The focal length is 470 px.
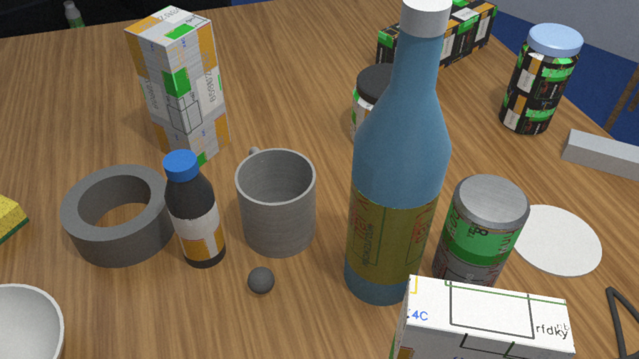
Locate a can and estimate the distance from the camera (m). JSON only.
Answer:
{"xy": [480, 230], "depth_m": 0.405}

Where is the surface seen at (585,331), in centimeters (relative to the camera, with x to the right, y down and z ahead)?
(25.9, 14.8, 46.0)

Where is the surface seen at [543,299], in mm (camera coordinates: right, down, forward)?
(139, 74, 294)

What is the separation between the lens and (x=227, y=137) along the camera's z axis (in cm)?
64.0

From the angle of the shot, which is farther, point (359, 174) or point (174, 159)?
point (174, 159)

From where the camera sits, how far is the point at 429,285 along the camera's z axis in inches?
11.82

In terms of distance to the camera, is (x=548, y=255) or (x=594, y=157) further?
(x=594, y=157)

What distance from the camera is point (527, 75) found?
0.605 meters

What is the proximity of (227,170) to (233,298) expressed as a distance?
0.188 m

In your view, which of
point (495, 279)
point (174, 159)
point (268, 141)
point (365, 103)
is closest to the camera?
point (174, 159)

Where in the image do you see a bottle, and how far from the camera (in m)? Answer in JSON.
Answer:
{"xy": [193, 210], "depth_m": 0.441}

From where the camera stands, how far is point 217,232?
0.487 meters

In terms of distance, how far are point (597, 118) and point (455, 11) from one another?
1785 millimetres

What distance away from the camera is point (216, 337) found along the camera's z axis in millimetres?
454

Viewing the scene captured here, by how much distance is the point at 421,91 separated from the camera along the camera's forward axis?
0.319 metres

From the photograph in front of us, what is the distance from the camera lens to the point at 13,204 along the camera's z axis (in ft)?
1.733

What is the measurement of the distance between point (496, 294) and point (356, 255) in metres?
0.163

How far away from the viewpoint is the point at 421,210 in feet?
1.238

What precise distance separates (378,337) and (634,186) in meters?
0.397
